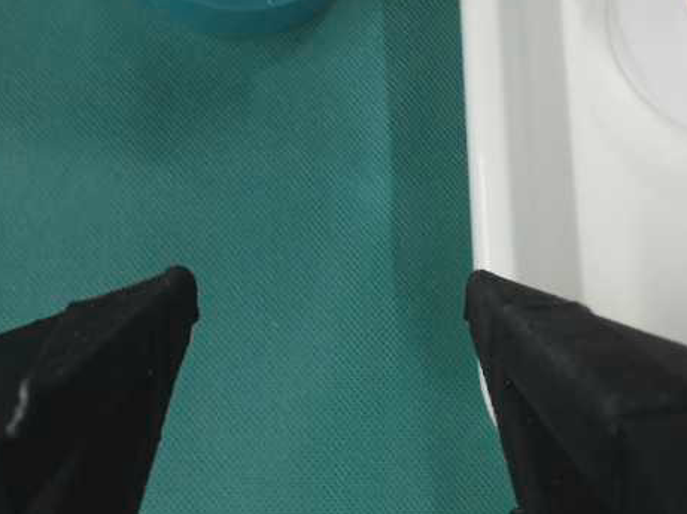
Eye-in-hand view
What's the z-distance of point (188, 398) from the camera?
around 253 mm
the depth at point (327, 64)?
around 276 mm
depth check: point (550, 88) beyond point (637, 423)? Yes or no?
yes
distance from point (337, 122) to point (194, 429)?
around 93 mm
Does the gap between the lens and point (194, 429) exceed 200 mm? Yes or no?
yes
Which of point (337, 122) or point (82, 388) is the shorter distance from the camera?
point (82, 388)
